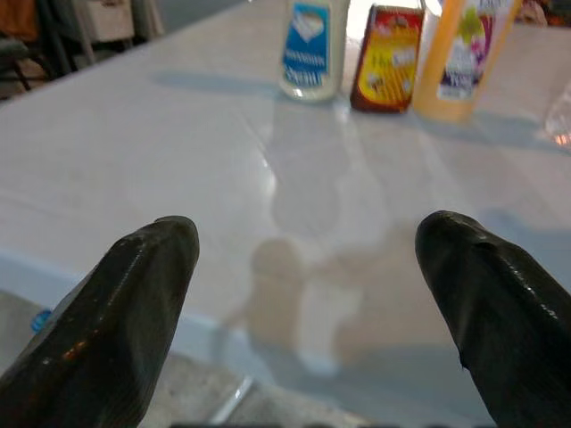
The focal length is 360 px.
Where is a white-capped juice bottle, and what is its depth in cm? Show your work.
Pixel: (314, 45)
Endpoints: (283, 46), (343, 52)
Size in pixels = sqrt((343 - 283)^2 + (52 - 46)^2) = 60 px
True size ≈ 5.2 cm
Distance = focal length * true size / size in pixels = 360 * 5.2 / 60 = 31.2 cm
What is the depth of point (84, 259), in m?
0.18
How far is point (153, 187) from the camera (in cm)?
22.8
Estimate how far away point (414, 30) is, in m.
0.29
